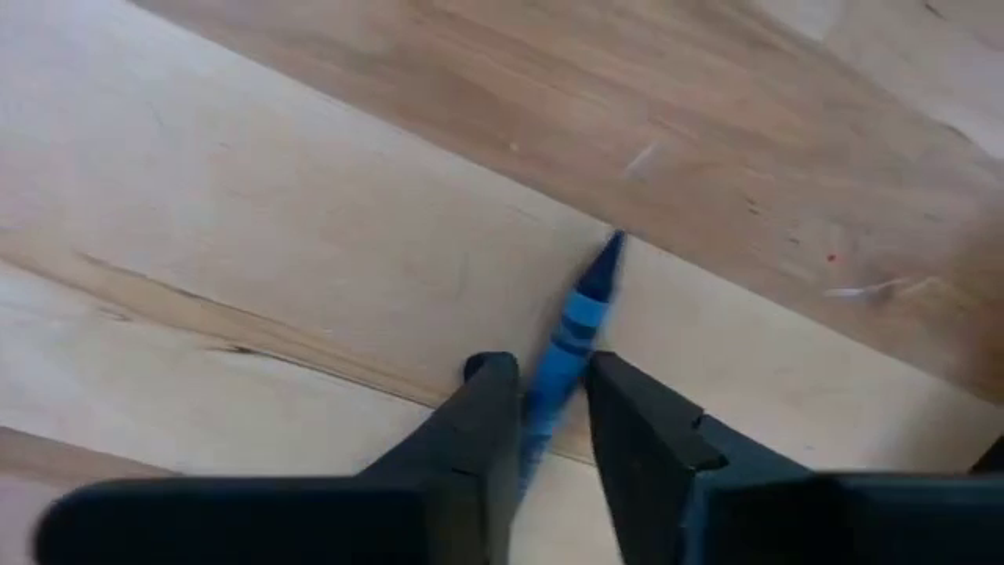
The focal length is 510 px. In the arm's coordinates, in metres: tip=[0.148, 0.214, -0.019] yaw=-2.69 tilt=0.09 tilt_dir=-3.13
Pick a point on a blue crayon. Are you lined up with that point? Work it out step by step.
Blue crayon: pixel (590, 297)
Spot straight below the gripper: (561, 369)
Offset right in the picture ≈ 0.004 m
Offset up in the picture ≈ 0.019 m
Picture right, in the arm's axes = (cos(yaw), sin(yaw)) = (cos(-2.69), sin(-2.69)) = (-0.900, -0.436)
Picture up, in the arm's axes = (-sin(yaw), cos(yaw)) = (0.436, -0.900)
Move = offset right * picture right + offset up * picture up = 0.004 * (-0.900, -0.436) + 0.019 * (0.436, -0.900) = (0.005, -0.019) m
Target = tip + move = (0.148, 0.214) + (0.005, -0.019) = (0.153, 0.195) m
Length of the move = sqrt(0.005^2 + (-0.019)^2) = 0.01965 m
Lined up (within 0.02 m)? 0.01965 < 0.02, so yes
